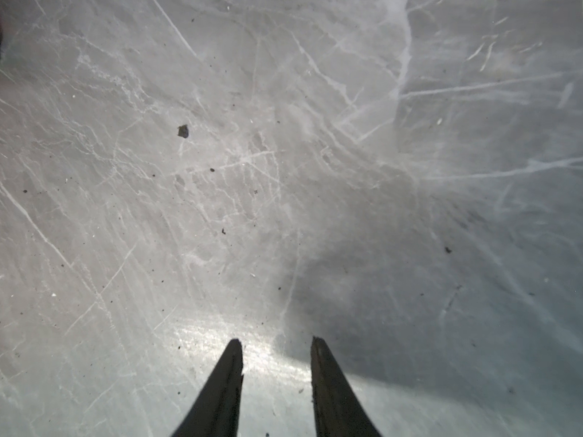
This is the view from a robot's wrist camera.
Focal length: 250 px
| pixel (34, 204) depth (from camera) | 15.4 centimeters |
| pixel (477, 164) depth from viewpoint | 11.6 centimeters |
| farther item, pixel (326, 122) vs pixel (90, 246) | pixel (90, 246) |
